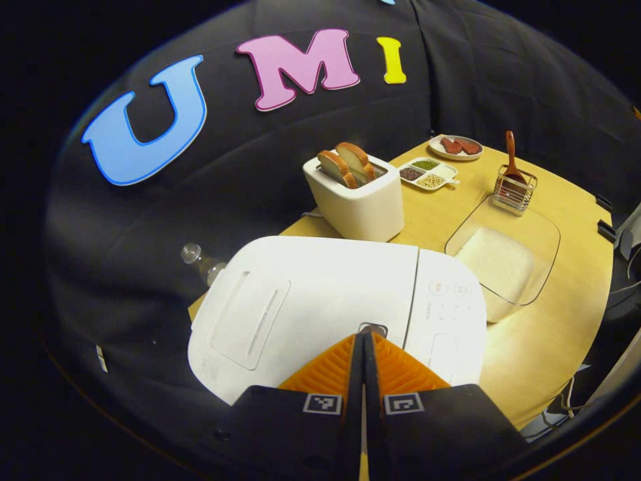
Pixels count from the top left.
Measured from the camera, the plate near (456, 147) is 59.7 centimetres away.
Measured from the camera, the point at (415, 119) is 75.1 centimetres away.
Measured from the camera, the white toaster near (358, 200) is 34.1 centimetres away.
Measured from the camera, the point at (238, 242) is 58.9 centimetres away.
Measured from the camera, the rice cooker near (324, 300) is 18.5 centimetres away.
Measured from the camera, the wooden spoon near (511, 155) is 32.2 centimetres away.
